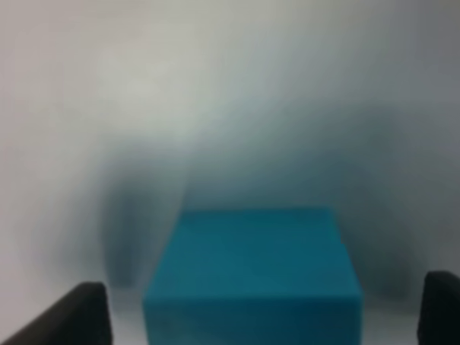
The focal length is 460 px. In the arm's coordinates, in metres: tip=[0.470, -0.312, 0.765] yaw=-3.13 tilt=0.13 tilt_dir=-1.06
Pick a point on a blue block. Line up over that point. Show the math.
Blue block: at (252, 287)
Going straight down, the gripper lands at: (254, 299)
Offset right in the picture ~ 0.000 m
Offset up in the picture ~ 0.014 m
Picture right, in the arm's axes = (cos(yaw), sin(yaw)) = (cos(-3.13), sin(-3.13)) = (-1.000, -0.012)
Picture up, in the arm's axes = (-sin(yaw), cos(yaw)) = (0.012, -1.000)
Move = offset right * picture right + offset up * picture up = 0.000 * (-1.000, -0.012) + 0.014 * (0.012, -1.000) = (0.000, -0.014) m
New position = tip + move = (0.470, -0.312) + (0.000, -0.014) = (0.470, -0.326) m
Distance to move = sqrt(0.000**2 + (-0.014)**2) = 0.014 m
Lined up before the move (within 0.02 m)? 0.014 < 0.02, so yes
